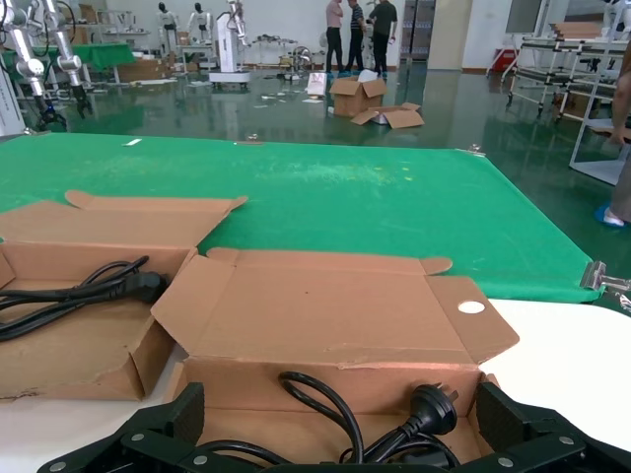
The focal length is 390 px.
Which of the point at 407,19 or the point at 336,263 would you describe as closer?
the point at 336,263

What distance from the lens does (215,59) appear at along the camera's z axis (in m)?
6.58

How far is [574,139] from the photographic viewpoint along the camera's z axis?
342.3 centimetres

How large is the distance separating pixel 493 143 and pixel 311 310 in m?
3.40

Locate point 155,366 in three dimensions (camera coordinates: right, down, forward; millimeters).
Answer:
(-145, 114, 343)

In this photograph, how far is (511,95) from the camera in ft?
15.71

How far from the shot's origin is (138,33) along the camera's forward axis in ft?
20.00

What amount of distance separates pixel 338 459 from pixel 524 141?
3.70 m

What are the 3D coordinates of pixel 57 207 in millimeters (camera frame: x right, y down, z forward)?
(-397, -47, 585)

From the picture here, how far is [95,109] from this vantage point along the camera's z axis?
14.630ft

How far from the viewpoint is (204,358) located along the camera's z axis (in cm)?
30.6

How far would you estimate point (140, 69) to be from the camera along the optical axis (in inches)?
242.30

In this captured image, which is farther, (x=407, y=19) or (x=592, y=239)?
(x=407, y=19)

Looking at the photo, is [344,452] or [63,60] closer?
[344,452]

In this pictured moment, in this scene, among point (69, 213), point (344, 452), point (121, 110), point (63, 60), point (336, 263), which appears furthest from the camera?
point (121, 110)

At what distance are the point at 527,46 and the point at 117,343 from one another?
5.11 meters

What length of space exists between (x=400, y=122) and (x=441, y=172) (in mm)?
2999

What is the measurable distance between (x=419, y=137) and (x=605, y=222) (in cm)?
169.0

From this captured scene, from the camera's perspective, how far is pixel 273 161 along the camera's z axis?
33.61 inches

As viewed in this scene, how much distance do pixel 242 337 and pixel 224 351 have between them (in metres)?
0.02

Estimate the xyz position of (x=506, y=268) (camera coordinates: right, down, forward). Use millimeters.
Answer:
(238, 38, 485)

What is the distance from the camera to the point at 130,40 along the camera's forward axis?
20.920 ft

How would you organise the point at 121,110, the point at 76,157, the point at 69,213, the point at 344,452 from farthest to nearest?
the point at 121,110
the point at 76,157
the point at 69,213
the point at 344,452
